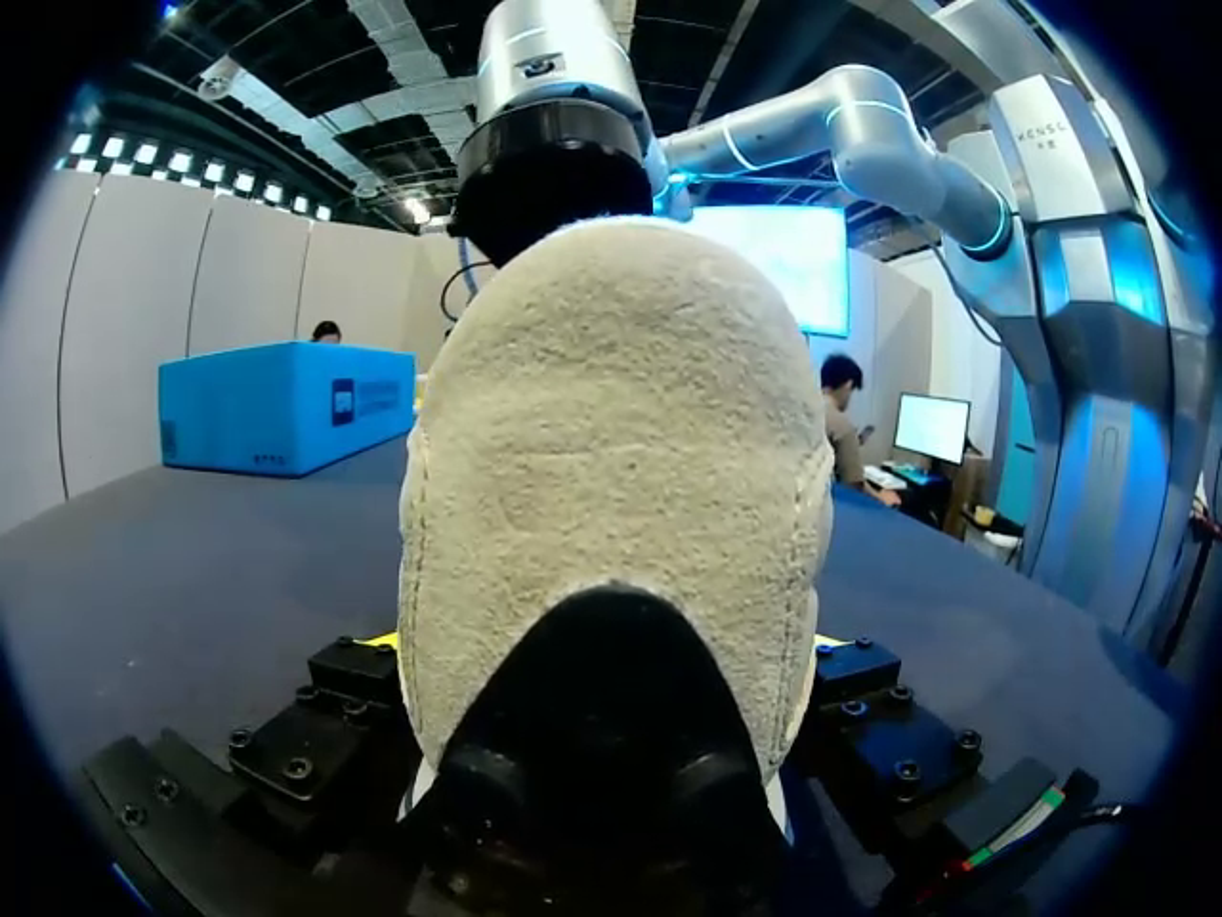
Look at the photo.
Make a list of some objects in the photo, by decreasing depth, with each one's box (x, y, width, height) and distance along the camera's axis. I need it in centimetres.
computer monitor: [894, 394, 76, 70], 187.0 cm
large display screen: [689, 206, 161, 130], 152.4 cm

